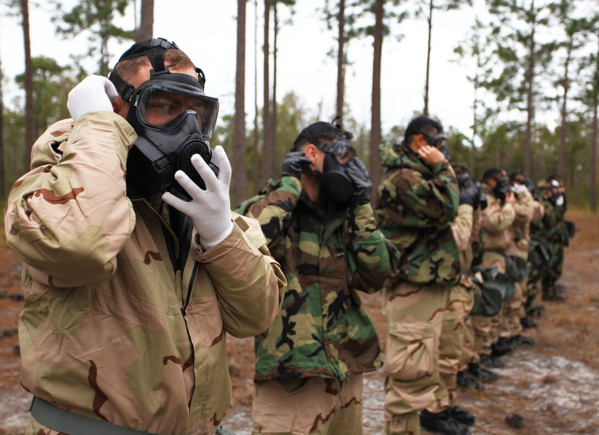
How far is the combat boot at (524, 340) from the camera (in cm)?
800.0
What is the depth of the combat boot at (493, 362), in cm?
698.8
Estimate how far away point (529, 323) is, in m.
9.164
